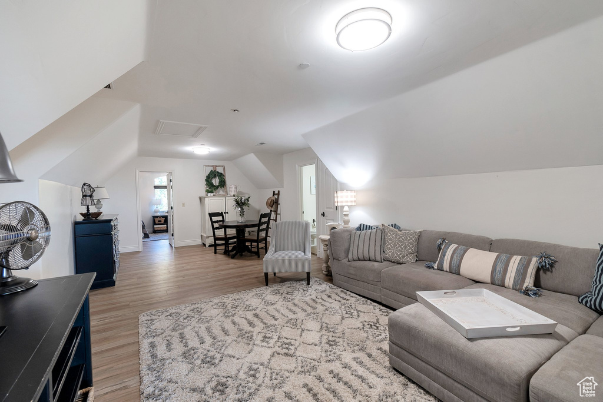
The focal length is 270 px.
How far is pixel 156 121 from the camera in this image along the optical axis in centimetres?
380

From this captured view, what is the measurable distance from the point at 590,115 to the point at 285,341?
305 cm

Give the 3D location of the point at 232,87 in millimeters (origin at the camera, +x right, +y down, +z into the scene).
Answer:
(-697, -1139, 2715)

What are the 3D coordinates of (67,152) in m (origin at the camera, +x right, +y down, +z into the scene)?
(-2.40, -0.49, 2.76)

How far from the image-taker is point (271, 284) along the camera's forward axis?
13.1ft

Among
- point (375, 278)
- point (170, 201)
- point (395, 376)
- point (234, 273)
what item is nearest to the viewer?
point (395, 376)

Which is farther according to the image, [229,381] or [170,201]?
[170,201]

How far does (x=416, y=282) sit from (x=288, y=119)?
2.63 meters

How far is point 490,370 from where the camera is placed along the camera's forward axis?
54.9 inches

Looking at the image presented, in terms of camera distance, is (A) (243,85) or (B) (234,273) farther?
(B) (234,273)

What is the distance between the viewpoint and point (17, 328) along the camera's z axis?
1.00 meters

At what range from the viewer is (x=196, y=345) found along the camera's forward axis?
238cm

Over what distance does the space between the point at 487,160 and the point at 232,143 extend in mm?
4288

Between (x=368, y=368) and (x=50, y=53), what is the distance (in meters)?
2.69

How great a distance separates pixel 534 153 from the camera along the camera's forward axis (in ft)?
8.35

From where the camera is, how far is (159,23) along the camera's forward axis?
5.50ft

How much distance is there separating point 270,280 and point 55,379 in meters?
3.29

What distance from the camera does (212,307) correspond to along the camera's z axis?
10.4 ft

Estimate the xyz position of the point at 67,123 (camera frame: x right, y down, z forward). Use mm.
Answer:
(-2329, -768, 2682)

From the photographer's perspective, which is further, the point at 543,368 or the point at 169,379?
the point at 169,379

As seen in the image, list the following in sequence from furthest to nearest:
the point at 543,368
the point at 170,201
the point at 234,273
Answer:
1. the point at 170,201
2. the point at 234,273
3. the point at 543,368

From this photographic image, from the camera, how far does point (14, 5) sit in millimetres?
964

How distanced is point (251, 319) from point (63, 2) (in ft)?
9.01
